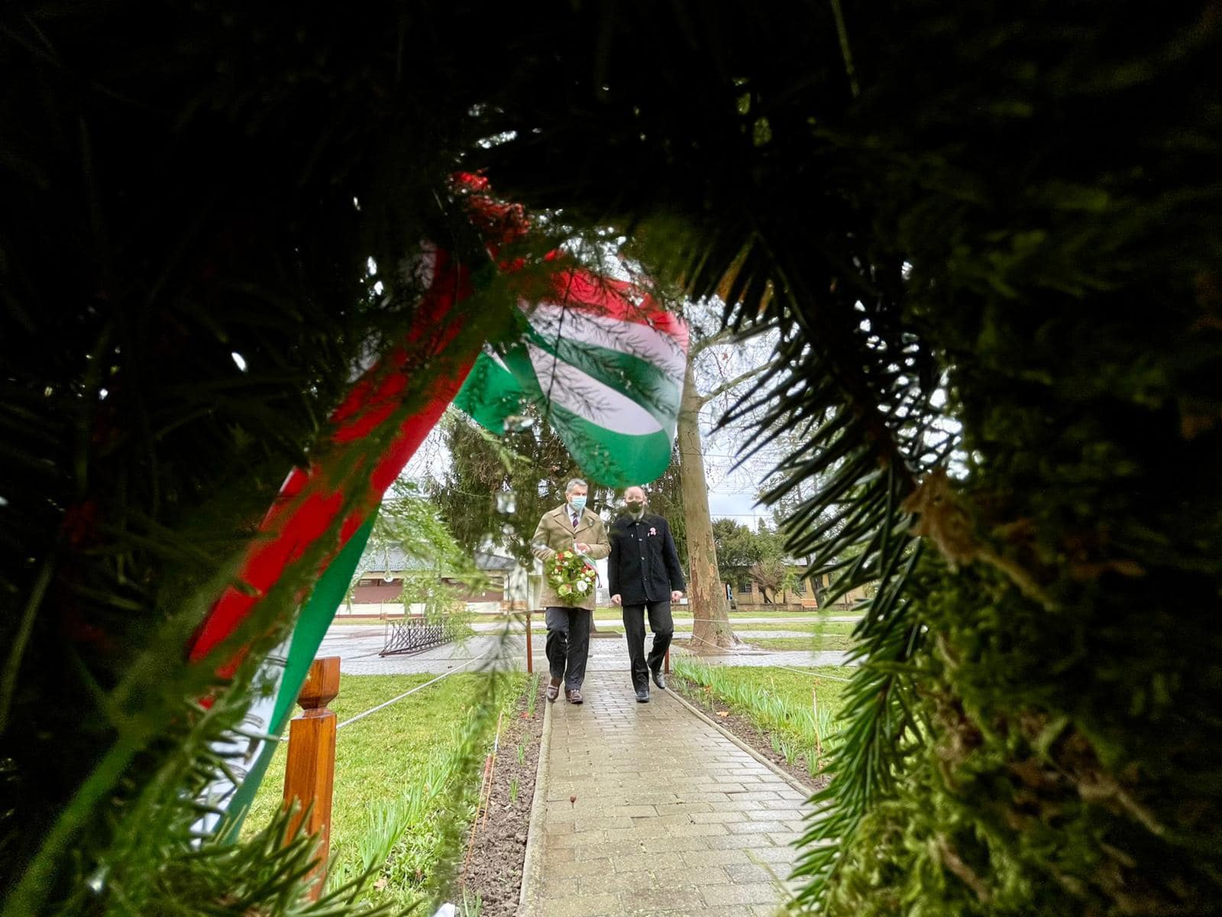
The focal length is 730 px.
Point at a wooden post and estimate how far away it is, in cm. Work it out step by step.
Position in the image: (315, 758)
Edge pixels: (311, 898), (317, 660)
Apparent size = √((317 - 311)² + (898 - 660)²) = 238 px
Actual size ≈ 78.7 cm
Distance from the camera = focal length × actual size / apparent size = 730 × 78.7 / 238 = 241.4 cm
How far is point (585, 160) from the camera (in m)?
1.391
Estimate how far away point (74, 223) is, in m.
1.392
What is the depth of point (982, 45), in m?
1.258
